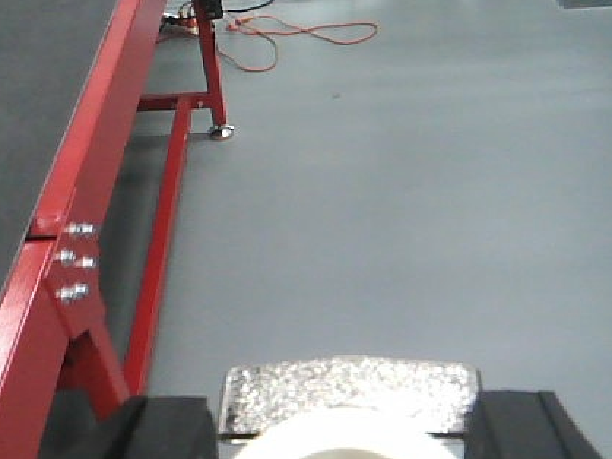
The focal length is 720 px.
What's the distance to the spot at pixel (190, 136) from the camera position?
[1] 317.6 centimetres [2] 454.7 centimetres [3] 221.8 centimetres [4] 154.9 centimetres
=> [3]
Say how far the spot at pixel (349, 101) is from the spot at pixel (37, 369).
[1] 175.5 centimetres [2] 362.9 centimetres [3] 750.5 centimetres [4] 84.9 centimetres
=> [1]
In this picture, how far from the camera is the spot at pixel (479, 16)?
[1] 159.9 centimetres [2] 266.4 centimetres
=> [2]
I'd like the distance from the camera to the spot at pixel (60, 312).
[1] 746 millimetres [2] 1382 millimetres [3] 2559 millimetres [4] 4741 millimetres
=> [1]
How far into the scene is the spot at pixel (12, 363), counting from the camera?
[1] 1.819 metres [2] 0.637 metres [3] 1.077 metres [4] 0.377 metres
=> [2]
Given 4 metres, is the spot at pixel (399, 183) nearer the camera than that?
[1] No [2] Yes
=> [2]
